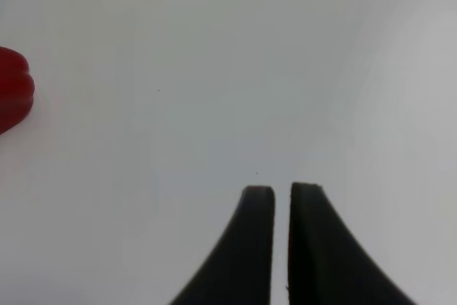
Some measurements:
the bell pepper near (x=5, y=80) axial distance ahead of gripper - 30.7 cm
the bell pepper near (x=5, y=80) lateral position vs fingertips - Left 20.8 cm
